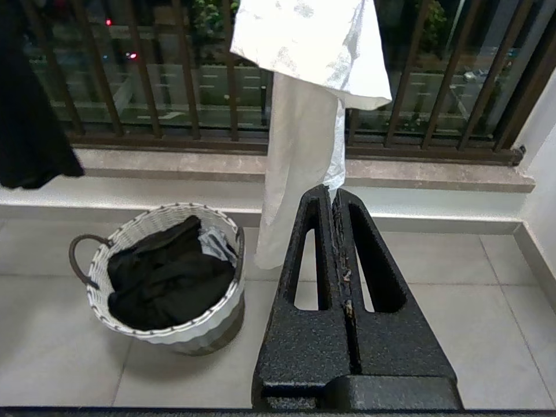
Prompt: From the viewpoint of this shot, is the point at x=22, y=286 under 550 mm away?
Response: no

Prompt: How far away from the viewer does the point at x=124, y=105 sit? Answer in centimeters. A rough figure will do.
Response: Maybe 122 cm.

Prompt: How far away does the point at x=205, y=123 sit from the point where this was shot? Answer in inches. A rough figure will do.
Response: Somewhere near 50 in.

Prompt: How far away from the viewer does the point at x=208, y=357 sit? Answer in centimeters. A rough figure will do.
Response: Roughly 109 cm from the viewpoint.

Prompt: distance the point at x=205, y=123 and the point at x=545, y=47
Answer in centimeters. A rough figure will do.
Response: It's about 106 cm.

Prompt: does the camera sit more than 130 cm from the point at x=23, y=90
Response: no

